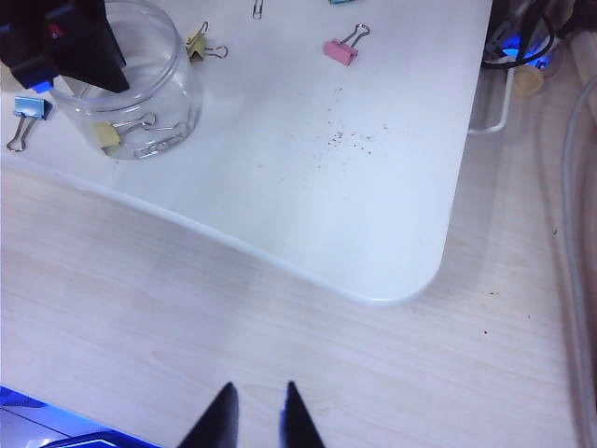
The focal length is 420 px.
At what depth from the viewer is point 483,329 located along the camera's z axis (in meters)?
0.335

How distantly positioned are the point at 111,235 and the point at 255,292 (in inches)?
5.36

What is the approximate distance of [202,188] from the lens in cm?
32.2

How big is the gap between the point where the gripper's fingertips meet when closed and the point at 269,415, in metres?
0.238

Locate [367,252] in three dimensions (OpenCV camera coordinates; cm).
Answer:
(4.5, 2.1, 30.0)

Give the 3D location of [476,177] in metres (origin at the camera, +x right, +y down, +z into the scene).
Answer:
(0.159, -0.041, 0.392)

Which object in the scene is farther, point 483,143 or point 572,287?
point 483,143

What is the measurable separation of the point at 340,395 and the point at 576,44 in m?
0.420

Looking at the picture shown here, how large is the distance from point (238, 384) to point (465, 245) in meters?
0.218

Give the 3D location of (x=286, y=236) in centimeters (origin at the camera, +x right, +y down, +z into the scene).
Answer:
(-1.2, 1.0, 30.6)

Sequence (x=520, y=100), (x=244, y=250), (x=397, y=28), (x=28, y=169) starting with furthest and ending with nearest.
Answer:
(x=520, y=100), (x=397, y=28), (x=28, y=169), (x=244, y=250)

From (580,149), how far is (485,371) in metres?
0.236

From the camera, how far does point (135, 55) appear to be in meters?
0.315

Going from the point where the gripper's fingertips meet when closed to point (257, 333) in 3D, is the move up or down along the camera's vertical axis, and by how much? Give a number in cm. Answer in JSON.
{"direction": "down", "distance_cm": 5.0}

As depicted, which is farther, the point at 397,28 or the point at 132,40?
the point at 397,28

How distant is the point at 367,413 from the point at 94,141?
28.8 cm

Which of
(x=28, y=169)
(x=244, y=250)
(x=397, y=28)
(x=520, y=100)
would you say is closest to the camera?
(x=244, y=250)

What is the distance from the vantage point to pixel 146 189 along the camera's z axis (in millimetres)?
322

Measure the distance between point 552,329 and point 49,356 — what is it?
0.391 m

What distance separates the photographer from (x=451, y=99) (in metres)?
0.355

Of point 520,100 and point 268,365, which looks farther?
point 520,100

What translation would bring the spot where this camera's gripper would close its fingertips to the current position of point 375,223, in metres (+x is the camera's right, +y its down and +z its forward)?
(0.061, -0.037, 0.214)

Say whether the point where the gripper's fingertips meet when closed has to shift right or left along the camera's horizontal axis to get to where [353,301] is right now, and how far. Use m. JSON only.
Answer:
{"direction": "right", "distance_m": 0.043}

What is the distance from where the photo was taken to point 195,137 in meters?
0.341

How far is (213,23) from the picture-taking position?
0.394 meters

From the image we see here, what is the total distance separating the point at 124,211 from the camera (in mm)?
378

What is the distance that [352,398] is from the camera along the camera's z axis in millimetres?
314
